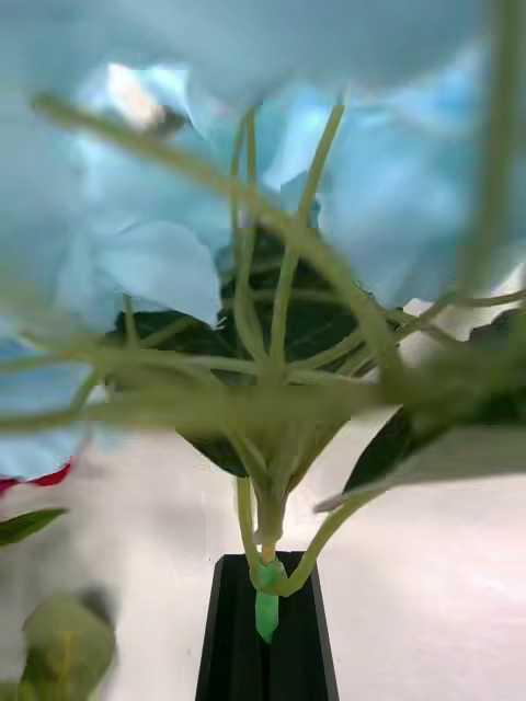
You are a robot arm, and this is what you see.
**What is the true 3D distance from point <127, 441> to point <475, 583> in inches?**
4.5 inches

**For this image, determine the depth of point <410, 661>. Report lengths in inches.**
5.2 inches

**Estimate the distance between the camera and point <20, 564>. Report lengths in inches.**
5.7 inches

**Between point <20, 564> and point <410, 661>, what's the distance in inches?**
5.2 inches

**Point <341, 676> from point <53, 641>, distance in inches?**
3.7 inches

**Is point <127, 441> nearer than 10 inches to the camera or not?**
yes

